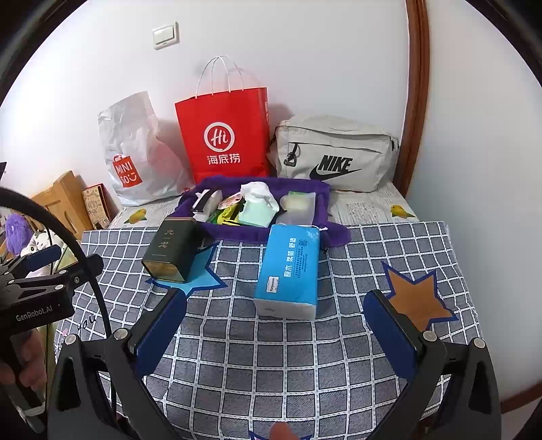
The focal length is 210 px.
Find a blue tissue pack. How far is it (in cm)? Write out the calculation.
Position in the image: (287, 284)
Edge pixels: (260, 269), (317, 274)
Size in the image = √((317 - 260)² + (274 - 269)²) = 57 px
True size ≈ 8.5 cm
Depth = focal length · true size / size in the image = 210 · 8.5 / 57 = 31.3 cm
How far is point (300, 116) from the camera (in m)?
0.52
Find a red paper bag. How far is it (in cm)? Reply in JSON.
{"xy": [224, 127], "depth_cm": 47.9}
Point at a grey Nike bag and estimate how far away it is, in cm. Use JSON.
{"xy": [351, 155], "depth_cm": 50.9}
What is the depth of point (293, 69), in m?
0.49
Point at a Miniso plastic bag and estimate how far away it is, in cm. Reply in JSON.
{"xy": [145, 171], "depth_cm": 46.9}
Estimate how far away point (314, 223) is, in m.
0.42
